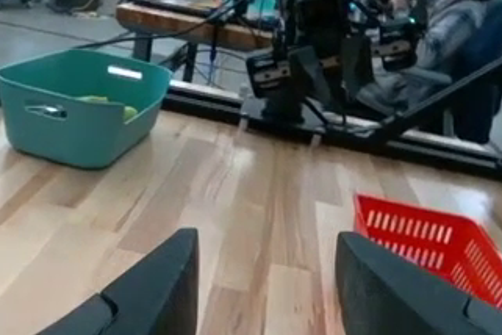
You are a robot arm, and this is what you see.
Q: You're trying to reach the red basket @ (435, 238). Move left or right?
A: Right
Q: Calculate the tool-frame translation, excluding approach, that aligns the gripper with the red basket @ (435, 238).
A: 168 mm right, then 141 mm down
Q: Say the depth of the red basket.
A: ~426 mm
